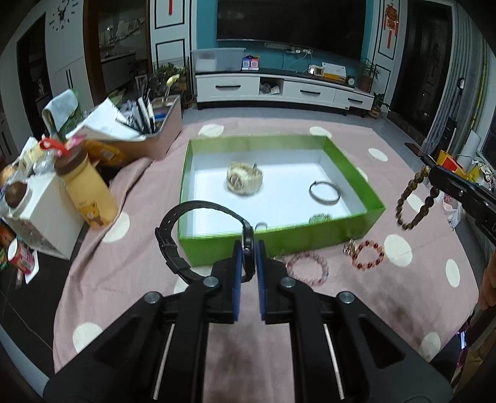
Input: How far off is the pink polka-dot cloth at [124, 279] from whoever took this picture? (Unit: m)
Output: Around 0.206 m.
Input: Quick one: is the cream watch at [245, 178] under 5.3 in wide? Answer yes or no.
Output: Yes.
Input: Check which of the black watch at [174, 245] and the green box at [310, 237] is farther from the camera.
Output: The green box.
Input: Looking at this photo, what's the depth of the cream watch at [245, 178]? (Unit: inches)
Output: Around 11.9 in.
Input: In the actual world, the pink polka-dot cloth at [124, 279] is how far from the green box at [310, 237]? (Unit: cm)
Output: Around 25.8 cm.
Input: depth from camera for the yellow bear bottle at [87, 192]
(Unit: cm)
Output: Around 21.4 cm.
